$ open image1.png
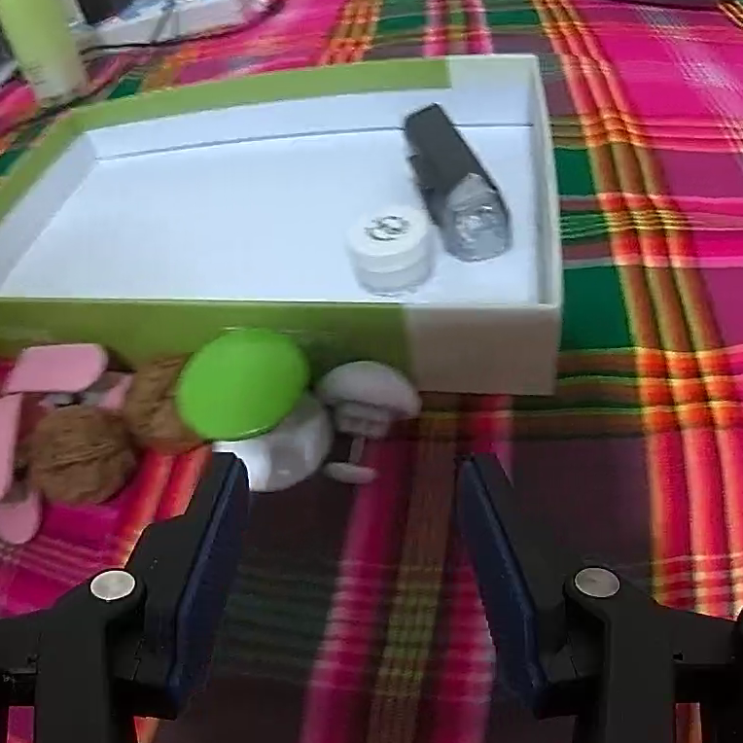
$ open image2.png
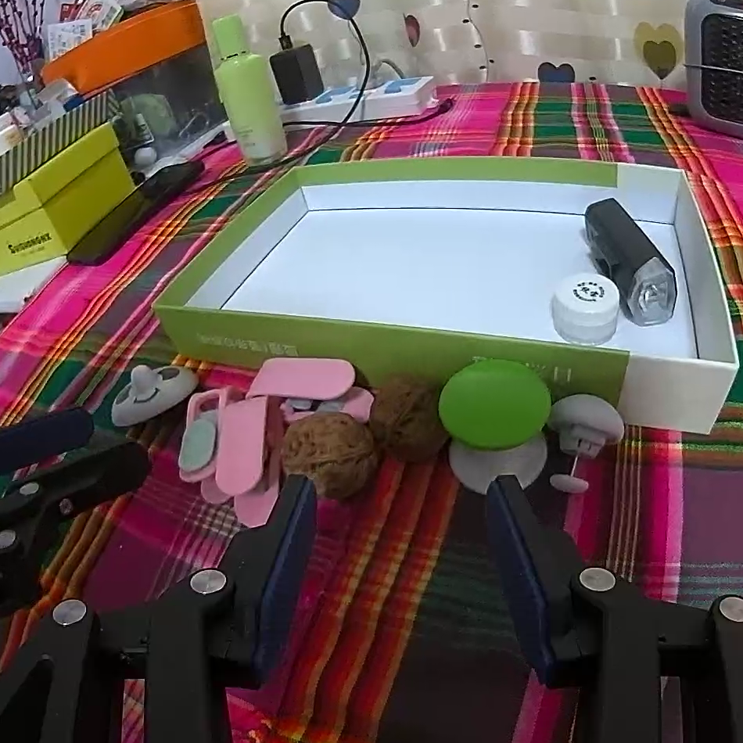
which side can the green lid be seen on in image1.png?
left
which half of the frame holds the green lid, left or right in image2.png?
right
